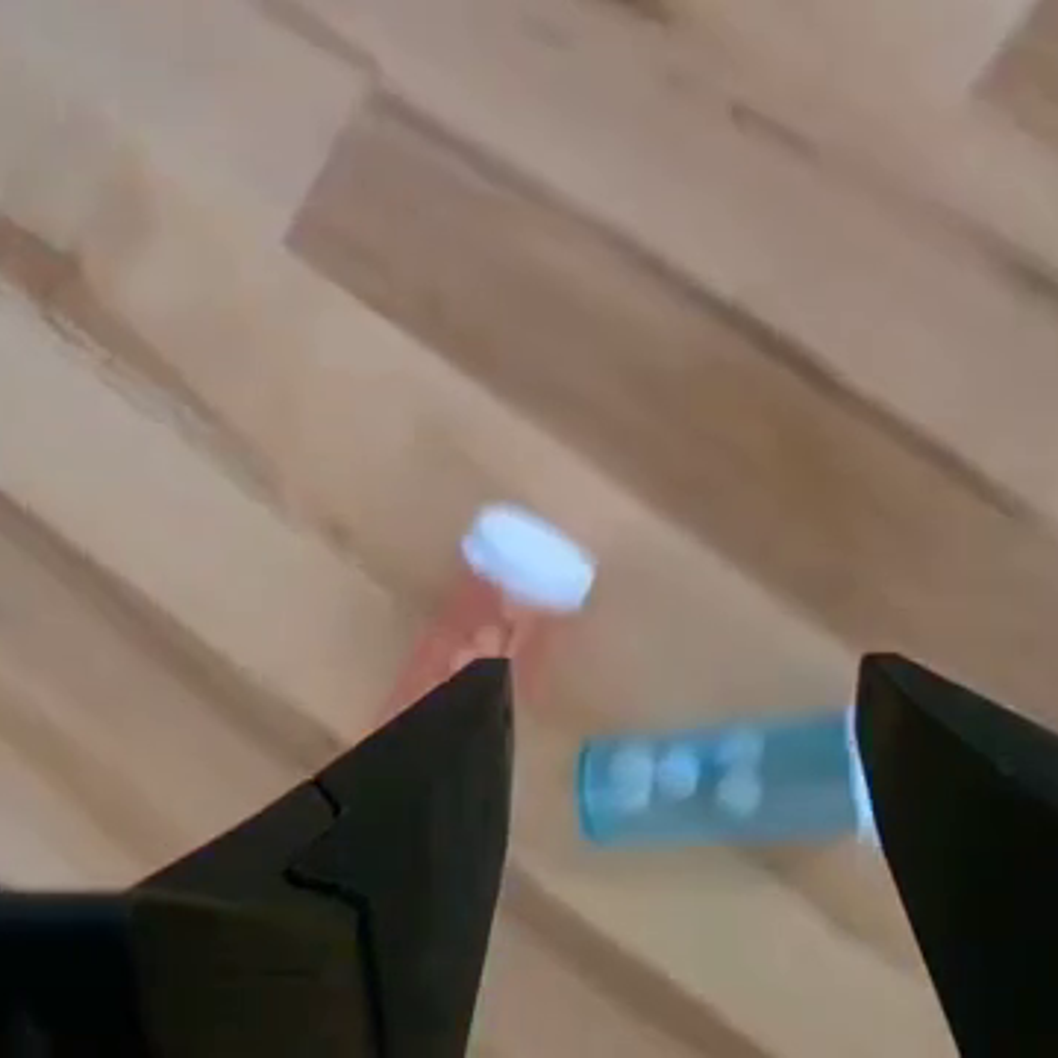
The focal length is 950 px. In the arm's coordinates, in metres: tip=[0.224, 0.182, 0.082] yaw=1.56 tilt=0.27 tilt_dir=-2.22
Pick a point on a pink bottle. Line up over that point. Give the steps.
Pink bottle: at (521, 589)
Spot straight below the gripper: (758, 531)
Offset right in the picture ~ -0.045 m
Offset up in the picture ~ -0.010 m
Picture right, in the arm's axes = (cos(yaw), sin(yaw)) = (cos(1.56), sin(1.56)) = (0.011, 1.000)
Picture up, in the arm's axes = (-sin(yaw), cos(yaw)) = (-1.000, 0.011)
Move = offset right * picture right + offset up * picture up = -0.045 * (0.011, 1.000) + (-0.010) * (-1.000, 0.011) = (0.010, -0.045) m
Goal = tip + move = (0.224, 0.182) + (0.010, -0.045) = (0.234, 0.137) m
Length of the move = sqrt(0.010**2 + (-0.045)**2) = 0.046 m
Already lined up (within 0.02 m)? 0.046 >= 0.02, so no
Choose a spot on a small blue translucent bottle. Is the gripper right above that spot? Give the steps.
Small blue translucent bottle: at (756, 780)
Spot straight below the gripper: (758, 531)
Offset right in the picture ~ 0.003 m
Offset up in the picture ~ -0.052 m
Picture right, in the arm's axes = (cos(yaw), sin(yaw)) = (cos(1.56), sin(1.56)) = (0.011, 1.000)
Picture up, in the arm's axes = (-sin(yaw), cos(yaw)) = (-1.000, 0.011)
Move = offset right * picture right + offset up * picture up = 0.003 * (0.011, 1.000) + (-0.052) * (-1.000, 0.011) = (0.052, 0.002) m
Goal = tip + move = (0.224, 0.182) + (0.052, 0.002) = (0.276, 0.184) m
Length of the move = sqrt(0.052**2 + 0.002**2) = 0.052 m
Lined up (within 0.02 m)? 0.052 >= 0.02, so no
